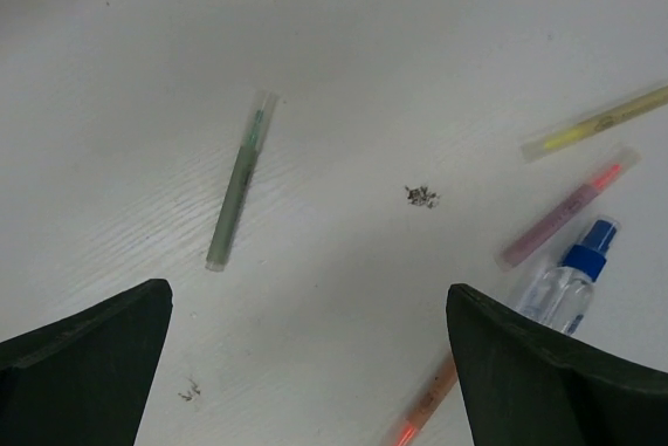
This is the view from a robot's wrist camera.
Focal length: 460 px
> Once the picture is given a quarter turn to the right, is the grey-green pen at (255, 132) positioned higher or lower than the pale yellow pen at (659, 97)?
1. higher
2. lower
1
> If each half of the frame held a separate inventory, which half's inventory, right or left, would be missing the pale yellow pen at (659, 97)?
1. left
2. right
1
